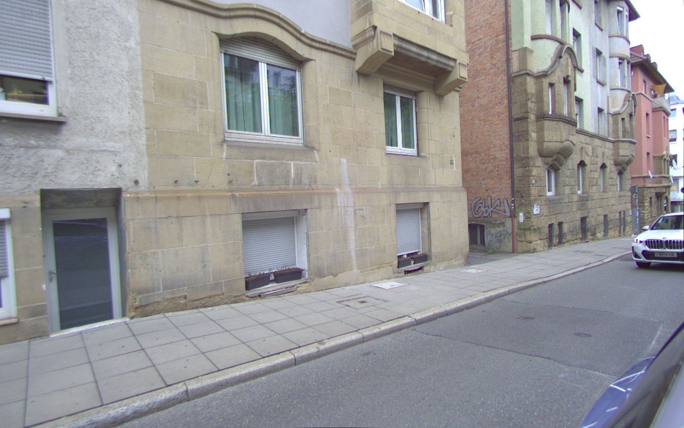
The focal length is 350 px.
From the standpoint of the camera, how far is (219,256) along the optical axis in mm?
5931

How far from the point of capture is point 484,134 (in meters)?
15.6

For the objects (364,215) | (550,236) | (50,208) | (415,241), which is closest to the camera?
(50,208)

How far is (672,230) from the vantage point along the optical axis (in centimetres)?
1007

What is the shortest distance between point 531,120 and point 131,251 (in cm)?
1443

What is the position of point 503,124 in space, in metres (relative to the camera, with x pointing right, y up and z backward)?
(7.00, 3.46, -14.87)

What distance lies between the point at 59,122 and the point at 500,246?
50.0 feet

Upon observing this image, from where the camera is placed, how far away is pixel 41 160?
14.8 feet

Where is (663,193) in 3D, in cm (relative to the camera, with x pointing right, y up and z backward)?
(3007, 148, -3260)

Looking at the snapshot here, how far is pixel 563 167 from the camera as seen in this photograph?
16.3 metres

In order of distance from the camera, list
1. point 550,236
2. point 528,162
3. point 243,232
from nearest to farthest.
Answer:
point 243,232, point 528,162, point 550,236

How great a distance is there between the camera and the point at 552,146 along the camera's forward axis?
574 inches

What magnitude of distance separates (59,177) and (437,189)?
840 cm

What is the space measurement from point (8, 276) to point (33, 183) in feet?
3.72

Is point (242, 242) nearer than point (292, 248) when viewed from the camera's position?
Yes

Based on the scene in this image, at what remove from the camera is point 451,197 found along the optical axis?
1042cm

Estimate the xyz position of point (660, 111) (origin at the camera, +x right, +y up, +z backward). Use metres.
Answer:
(28.46, 8.31, -31.18)

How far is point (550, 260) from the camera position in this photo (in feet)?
38.6

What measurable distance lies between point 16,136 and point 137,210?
5.19 feet

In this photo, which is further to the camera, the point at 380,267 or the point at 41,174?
the point at 380,267

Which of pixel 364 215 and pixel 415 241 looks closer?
pixel 364 215

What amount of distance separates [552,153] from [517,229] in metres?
3.49

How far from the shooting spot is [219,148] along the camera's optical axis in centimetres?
606
